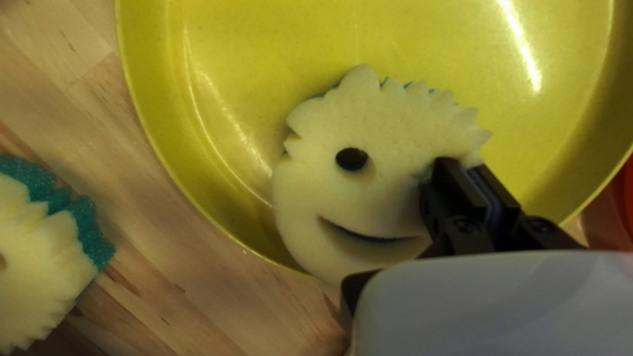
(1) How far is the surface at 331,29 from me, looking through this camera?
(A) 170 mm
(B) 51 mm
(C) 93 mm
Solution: (A)
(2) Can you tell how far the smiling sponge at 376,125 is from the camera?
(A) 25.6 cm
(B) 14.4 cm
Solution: (B)
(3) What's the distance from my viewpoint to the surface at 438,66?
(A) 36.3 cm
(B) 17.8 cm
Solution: (B)
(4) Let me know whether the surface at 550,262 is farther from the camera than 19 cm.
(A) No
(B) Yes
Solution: (A)
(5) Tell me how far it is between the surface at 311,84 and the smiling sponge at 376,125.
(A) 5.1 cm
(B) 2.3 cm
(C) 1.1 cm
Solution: (A)
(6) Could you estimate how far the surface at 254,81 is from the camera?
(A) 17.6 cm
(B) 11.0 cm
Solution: (A)
